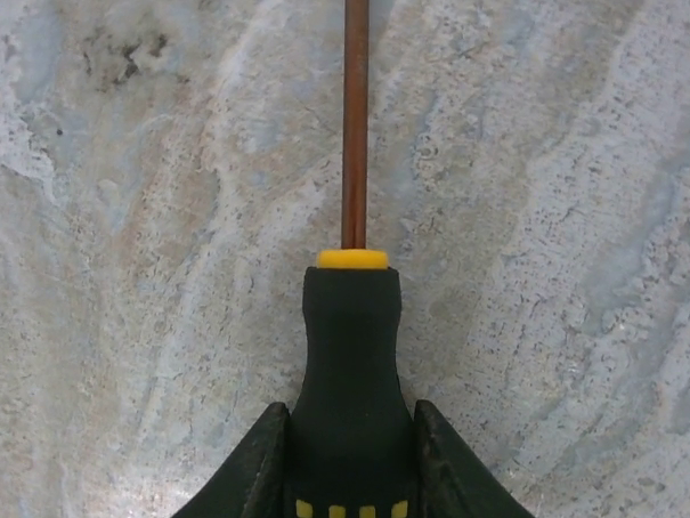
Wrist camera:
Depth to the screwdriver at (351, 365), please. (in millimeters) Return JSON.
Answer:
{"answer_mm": 79}
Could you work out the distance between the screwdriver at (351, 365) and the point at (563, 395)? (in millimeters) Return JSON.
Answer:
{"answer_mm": 49}
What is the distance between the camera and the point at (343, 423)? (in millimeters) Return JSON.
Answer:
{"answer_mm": 77}
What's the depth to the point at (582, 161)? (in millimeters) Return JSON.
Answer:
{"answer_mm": 92}
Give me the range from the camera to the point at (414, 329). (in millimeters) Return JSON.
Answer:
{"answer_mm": 96}
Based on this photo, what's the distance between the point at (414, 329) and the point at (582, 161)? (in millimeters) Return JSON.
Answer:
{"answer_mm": 49}
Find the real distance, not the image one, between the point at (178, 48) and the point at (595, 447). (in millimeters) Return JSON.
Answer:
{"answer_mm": 125}
